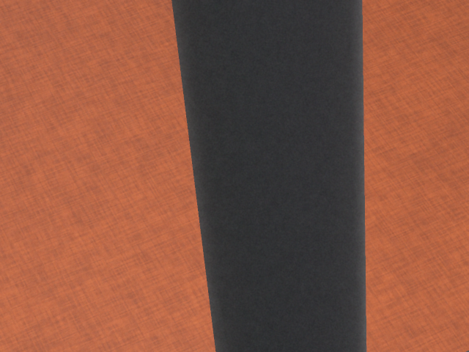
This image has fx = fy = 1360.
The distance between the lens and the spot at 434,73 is 2.3 m.
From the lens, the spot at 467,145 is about 2.2 m away.
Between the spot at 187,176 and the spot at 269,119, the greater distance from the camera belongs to the spot at 187,176.
